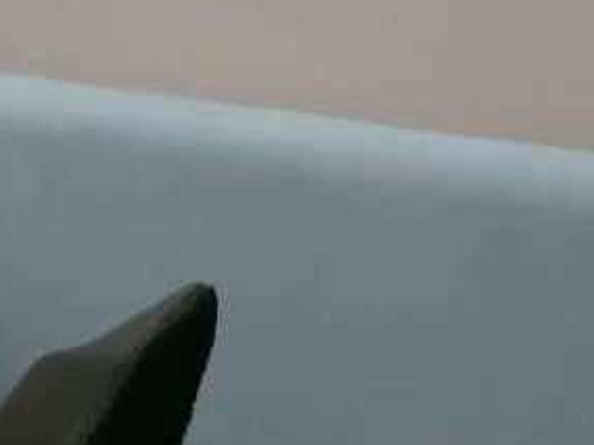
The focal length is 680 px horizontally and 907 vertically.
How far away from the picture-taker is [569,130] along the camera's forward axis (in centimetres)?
76.0

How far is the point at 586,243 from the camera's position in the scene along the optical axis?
2.072 ft

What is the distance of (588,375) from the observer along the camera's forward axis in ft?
2.085

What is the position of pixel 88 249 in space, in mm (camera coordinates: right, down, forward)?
(-262, 30, 939)

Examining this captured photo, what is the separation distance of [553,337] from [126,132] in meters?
0.553

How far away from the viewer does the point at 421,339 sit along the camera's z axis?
2.369 feet

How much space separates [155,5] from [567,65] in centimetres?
57.2

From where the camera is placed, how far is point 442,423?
71.5 cm

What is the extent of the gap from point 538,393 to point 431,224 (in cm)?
17.5

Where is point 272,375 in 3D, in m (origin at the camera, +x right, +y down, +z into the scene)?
(-0.026, 0.137, 0.816)

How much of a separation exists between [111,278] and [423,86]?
0.439 meters

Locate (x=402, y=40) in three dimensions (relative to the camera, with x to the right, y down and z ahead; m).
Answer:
(0.133, -0.168, 0.850)

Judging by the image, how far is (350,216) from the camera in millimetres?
755

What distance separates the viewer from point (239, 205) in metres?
0.824

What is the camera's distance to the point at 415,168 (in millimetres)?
725

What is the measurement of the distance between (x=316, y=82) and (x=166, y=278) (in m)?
0.268

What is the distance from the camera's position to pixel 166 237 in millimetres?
879

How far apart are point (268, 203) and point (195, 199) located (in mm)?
100
